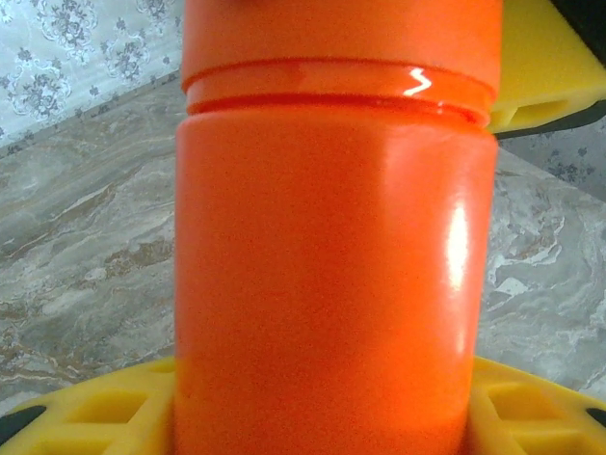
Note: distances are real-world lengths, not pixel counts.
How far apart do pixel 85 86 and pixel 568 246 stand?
61.0 cm

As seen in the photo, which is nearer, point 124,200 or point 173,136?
point 124,200

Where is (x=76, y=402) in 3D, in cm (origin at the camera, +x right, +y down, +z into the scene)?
(-3.8, 3.0, 6.4)

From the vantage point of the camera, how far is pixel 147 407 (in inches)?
2.49

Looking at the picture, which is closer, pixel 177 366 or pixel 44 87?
pixel 177 366

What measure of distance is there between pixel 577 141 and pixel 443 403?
24.71 inches

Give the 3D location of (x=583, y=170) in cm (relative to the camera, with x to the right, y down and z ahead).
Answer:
(41.7, -8.5, 55.3)

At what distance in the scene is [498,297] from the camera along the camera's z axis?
37.7 cm

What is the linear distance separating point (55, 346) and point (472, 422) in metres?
0.32

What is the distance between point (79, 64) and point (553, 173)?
67.3cm

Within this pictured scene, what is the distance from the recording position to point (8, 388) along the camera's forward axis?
269 mm

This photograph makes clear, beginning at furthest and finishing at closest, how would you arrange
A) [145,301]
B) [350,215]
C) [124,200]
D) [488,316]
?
[124,200], [488,316], [145,301], [350,215]

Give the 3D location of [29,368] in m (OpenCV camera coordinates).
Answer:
(-0.203, 0.105, 0.279)

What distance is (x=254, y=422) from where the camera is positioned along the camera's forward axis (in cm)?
5.5

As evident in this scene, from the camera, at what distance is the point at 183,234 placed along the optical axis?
5.9 centimetres

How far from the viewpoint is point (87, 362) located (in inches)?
11.31

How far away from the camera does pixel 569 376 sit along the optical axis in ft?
1.09

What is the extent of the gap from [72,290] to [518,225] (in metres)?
0.47

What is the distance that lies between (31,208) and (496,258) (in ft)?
1.58

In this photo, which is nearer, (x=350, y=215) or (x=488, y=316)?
(x=350, y=215)

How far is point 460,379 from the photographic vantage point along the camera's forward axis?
60 mm

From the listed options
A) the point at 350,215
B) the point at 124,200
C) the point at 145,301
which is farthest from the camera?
the point at 124,200

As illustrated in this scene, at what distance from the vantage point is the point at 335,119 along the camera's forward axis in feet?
0.16
